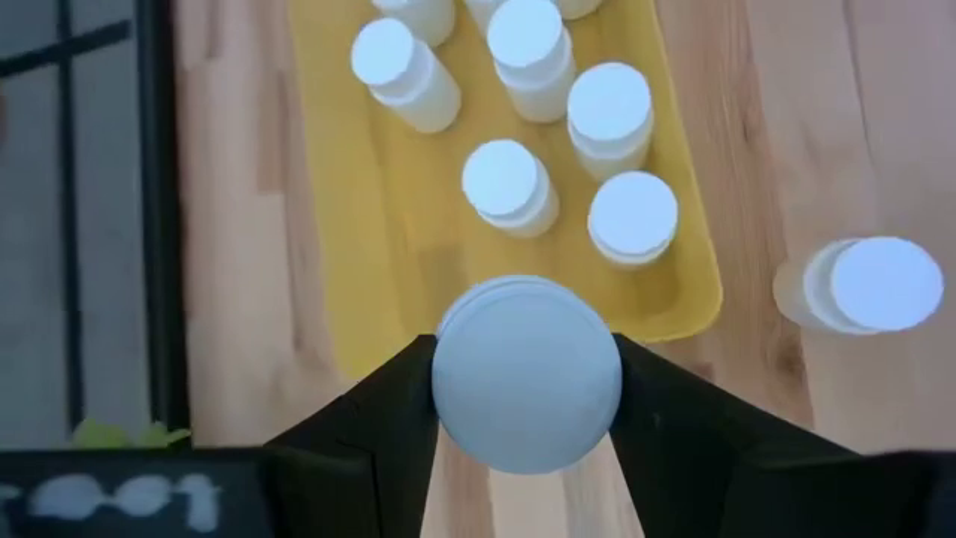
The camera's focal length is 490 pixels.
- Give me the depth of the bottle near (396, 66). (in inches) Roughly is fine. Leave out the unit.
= 9
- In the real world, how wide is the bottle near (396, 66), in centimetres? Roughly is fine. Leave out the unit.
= 4
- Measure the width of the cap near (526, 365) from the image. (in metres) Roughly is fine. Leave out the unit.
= 0.03
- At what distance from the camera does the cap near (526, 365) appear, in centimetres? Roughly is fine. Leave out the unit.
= 9
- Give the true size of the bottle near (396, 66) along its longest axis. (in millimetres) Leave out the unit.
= 74
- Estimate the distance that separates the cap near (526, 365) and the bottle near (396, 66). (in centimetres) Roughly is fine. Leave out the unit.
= 20
